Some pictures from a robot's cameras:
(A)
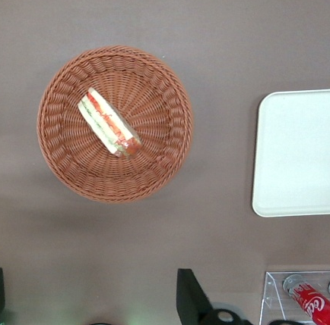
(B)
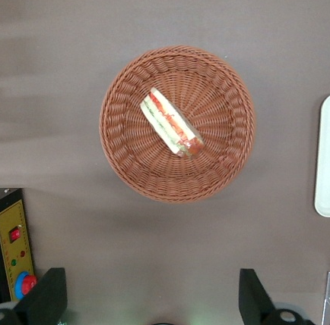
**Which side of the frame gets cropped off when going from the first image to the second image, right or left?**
right

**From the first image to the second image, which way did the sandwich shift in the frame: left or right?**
right

